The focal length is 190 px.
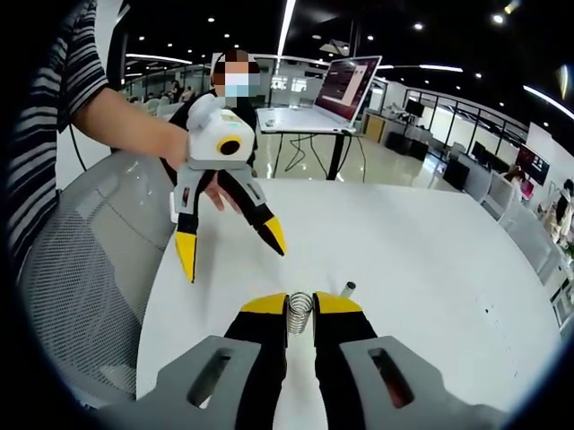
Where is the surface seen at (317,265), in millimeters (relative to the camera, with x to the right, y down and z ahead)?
(38, 83, 289)

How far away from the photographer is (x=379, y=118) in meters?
4.182

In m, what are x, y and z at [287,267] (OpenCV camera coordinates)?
(-0.010, 0.083, 0.281)

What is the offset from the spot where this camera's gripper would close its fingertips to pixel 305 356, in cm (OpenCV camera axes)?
(0.9, 10.3, 4.7)

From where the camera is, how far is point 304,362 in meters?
0.166

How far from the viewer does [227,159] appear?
0.206 metres

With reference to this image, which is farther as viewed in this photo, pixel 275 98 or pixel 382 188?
pixel 275 98

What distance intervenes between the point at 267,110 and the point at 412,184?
3115 mm

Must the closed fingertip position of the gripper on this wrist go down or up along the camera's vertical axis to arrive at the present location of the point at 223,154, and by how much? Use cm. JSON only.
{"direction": "up", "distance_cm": 12.7}

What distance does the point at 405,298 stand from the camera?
0.240 metres

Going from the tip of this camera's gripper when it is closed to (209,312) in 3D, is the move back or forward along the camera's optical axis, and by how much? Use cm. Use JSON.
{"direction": "forward", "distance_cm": 7.7}

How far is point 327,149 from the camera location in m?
3.349

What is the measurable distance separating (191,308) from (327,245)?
9.51 inches

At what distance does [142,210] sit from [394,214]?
0.558 metres

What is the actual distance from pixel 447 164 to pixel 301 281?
202.49 inches

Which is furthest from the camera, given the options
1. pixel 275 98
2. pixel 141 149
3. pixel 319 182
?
pixel 275 98

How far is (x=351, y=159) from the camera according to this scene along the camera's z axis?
332.1cm

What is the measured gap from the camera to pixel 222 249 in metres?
0.293

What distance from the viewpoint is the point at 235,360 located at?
0.150 feet

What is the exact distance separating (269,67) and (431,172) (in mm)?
5306

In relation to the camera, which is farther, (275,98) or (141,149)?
(275,98)

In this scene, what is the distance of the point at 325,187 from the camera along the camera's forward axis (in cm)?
50.2

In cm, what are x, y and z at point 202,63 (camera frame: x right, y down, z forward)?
(-268.1, -438.7, 378.7)

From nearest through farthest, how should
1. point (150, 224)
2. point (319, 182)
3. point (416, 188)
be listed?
point (150, 224) < point (319, 182) < point (416, 188)

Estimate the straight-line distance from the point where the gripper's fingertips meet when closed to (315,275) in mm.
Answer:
154

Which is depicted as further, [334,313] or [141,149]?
[141,149]

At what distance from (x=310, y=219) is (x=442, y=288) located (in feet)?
1.000
